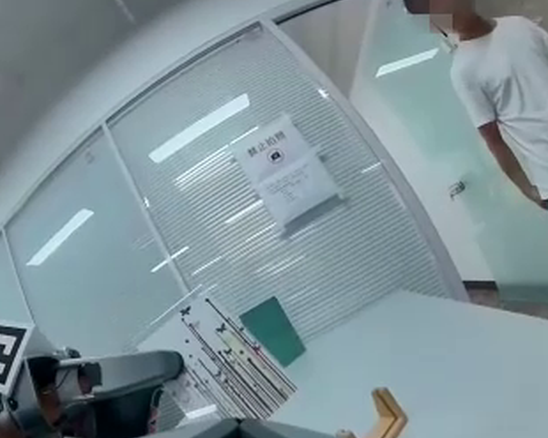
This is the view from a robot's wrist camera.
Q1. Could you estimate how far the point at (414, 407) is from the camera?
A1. Roughly 321 mm.

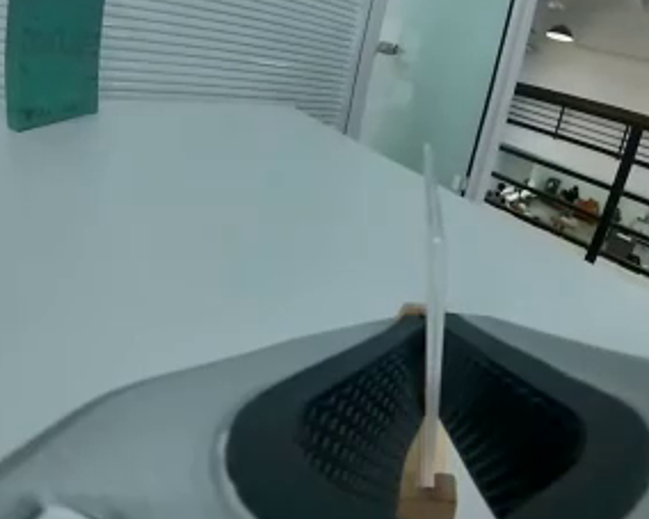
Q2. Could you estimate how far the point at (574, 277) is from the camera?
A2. Roughly 331 mm.

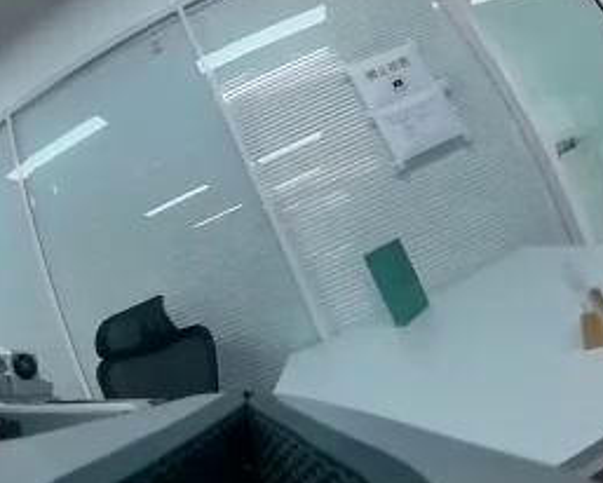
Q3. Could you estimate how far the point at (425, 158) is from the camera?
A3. Roughly 1388 mm.

